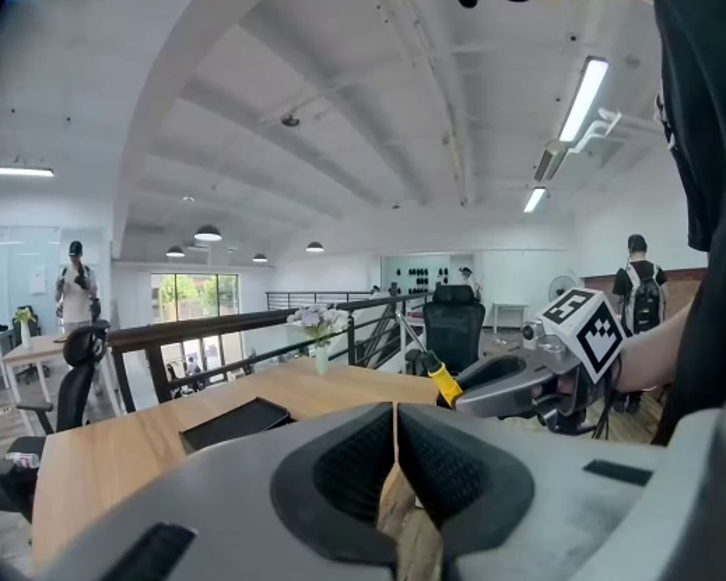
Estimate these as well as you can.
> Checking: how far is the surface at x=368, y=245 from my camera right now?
6.008m
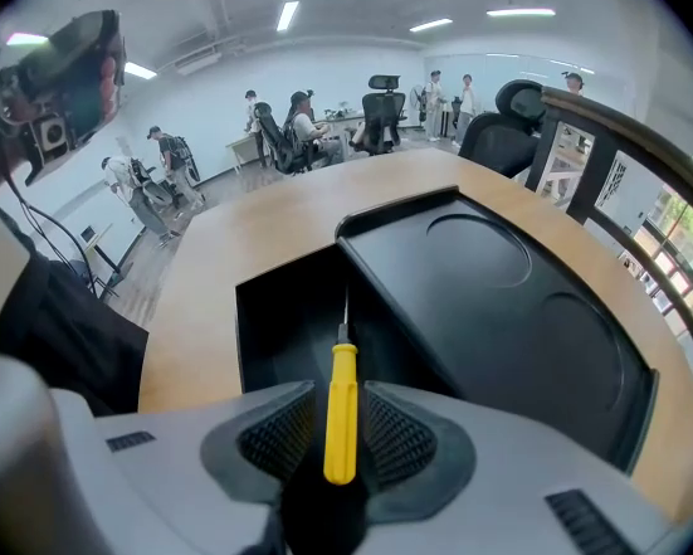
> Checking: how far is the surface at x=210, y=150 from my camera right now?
3.407m
